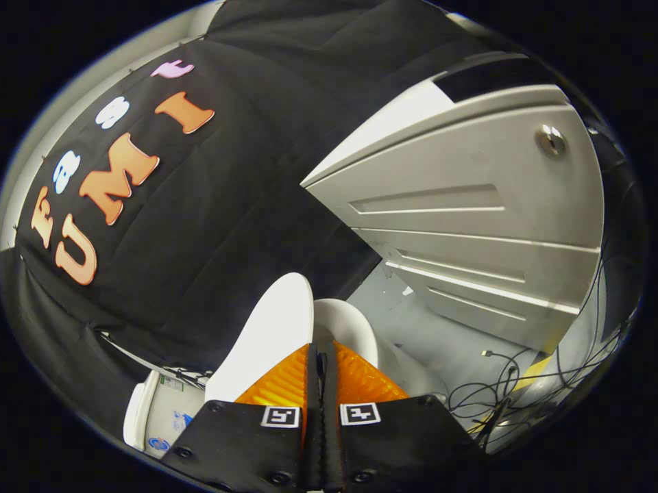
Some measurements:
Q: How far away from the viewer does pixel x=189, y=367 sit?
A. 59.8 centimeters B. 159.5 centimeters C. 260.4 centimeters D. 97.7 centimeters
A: D. 97.7 centimeters
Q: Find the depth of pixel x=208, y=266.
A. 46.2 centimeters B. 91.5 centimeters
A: B. 91.5 centimeters
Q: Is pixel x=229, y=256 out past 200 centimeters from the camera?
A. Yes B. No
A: B. No
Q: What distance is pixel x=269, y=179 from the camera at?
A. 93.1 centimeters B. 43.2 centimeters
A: A. 93.1 centimeters
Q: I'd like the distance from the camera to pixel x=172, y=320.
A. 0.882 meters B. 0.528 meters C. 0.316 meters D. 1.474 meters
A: A. 0.882 meters
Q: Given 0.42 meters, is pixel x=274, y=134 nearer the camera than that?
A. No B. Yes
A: A. No
